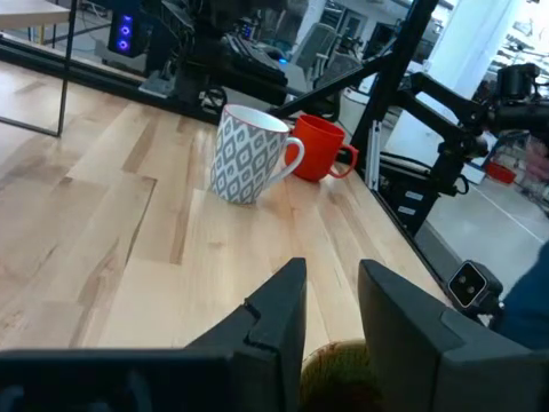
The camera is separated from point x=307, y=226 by forty-four centimetres.
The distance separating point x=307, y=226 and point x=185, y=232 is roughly fifteen centimetres.
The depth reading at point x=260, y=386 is four centimetres.
